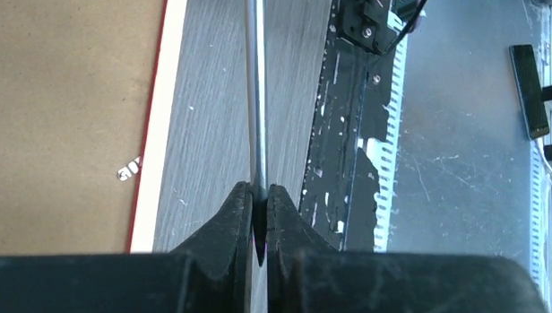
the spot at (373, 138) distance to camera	445 millimeters
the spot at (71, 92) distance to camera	260 millimeters
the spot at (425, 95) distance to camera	510 millimeters
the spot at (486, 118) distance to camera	591 millimeters
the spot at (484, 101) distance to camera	595 millimeters
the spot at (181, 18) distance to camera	304 millimeters
